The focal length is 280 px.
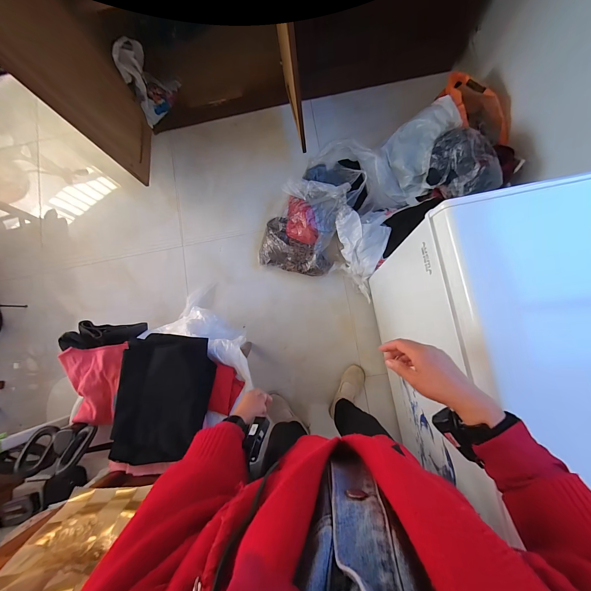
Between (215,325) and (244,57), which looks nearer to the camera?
(215,325)

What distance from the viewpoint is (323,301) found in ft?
4.685

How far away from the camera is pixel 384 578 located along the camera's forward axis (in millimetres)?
185

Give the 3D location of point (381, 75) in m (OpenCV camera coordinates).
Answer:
(0.424, -1.083, 1.396)

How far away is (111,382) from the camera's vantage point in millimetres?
940

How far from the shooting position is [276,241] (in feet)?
4.219

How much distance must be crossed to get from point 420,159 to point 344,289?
0.641 metres

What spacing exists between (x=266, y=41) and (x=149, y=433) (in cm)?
156.1

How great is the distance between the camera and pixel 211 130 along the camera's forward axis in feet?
4.879

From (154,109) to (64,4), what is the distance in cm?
42.6

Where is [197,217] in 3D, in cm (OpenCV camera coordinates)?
(-51.0, -40.7, 147.1)

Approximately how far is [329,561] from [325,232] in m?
1.154

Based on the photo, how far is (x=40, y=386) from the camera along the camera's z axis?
1.525 m

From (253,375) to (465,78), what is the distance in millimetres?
1538

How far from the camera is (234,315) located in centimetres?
139.1

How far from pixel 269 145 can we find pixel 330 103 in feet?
1.216

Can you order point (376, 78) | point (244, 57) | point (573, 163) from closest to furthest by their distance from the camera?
point (573, 163) < point (244, 57) < point (376, 78)

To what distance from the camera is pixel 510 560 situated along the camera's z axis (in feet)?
0.519

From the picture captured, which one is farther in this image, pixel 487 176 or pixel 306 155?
pixel 306 155

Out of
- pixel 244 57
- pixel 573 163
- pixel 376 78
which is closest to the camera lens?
pixel 573 163

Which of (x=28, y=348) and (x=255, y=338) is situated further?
(x=28, y=348)

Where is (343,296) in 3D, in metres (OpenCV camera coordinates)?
(0.240, 0.005, 1.422)

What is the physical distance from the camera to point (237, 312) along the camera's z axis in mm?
1392
